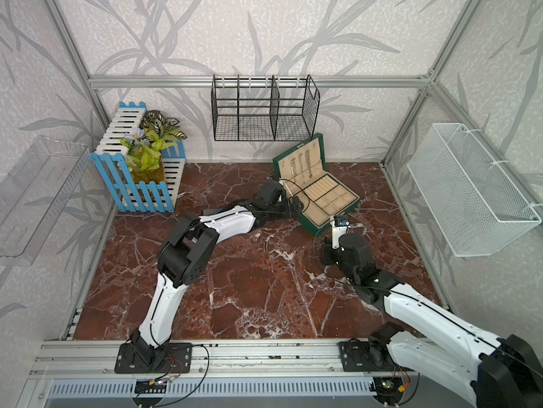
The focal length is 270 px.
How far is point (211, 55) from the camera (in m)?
0.916
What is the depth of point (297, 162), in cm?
103.4
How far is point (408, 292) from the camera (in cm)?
56.4
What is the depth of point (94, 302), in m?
0.857
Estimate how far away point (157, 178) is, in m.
1.056
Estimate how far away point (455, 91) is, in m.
0.880
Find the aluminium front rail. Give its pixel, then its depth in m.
(73, 359), 0.763 m
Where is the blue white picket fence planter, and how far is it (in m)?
(110, 160), 0.867 m
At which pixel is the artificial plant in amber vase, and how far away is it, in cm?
(145, 147), 89.9 cm
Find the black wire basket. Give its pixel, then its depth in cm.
(245, 109), 107.8 cm
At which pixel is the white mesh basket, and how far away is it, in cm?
(481, 213), 63.5 cm
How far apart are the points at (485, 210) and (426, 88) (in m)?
0.530
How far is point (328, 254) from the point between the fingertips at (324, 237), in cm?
10.4
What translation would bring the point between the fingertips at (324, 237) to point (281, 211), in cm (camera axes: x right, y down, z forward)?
-12.9, -7.7, 2.2
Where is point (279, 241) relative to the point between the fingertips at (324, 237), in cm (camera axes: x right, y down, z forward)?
-12.4, 3.8, 12.4
